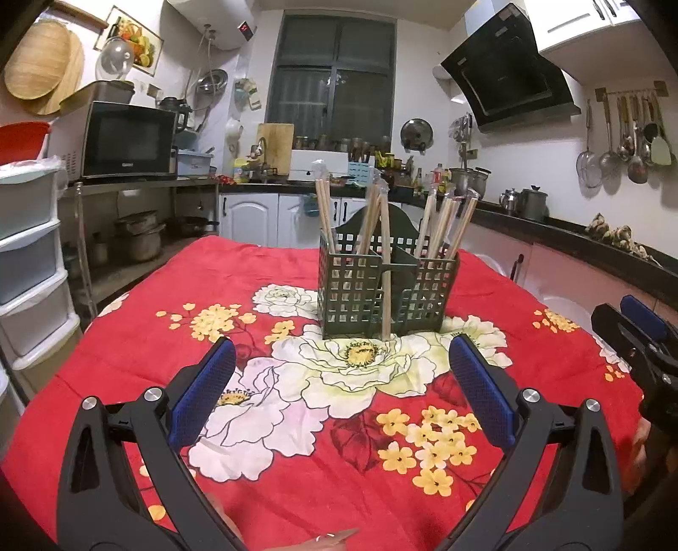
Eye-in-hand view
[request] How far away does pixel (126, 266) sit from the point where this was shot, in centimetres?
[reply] about 83.1 cm
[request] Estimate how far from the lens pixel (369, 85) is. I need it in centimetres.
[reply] about 200.4 cm
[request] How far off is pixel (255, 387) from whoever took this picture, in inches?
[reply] about 8.4 in
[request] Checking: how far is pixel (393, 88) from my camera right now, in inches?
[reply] about 76.2 in
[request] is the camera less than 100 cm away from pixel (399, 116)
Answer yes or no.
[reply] no
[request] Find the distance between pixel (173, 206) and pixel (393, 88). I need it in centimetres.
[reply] about 210.1 cm
